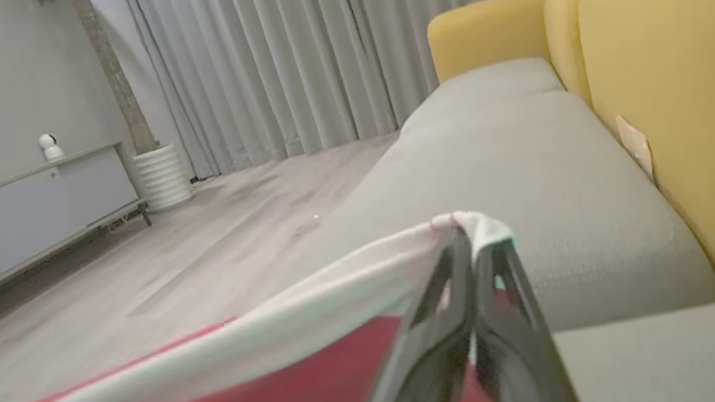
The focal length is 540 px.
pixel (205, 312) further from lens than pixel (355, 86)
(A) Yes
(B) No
(B)
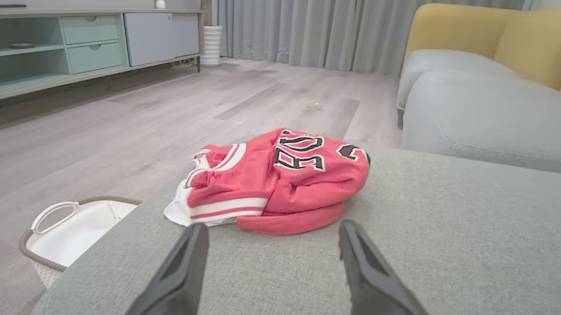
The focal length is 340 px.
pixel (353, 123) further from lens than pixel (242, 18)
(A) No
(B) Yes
(A)
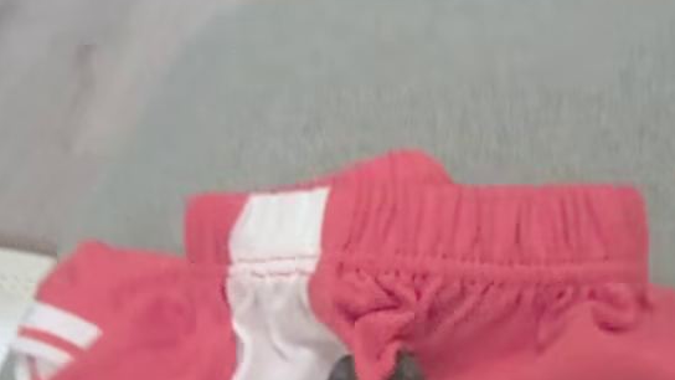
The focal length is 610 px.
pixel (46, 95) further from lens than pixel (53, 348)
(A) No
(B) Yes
(B)
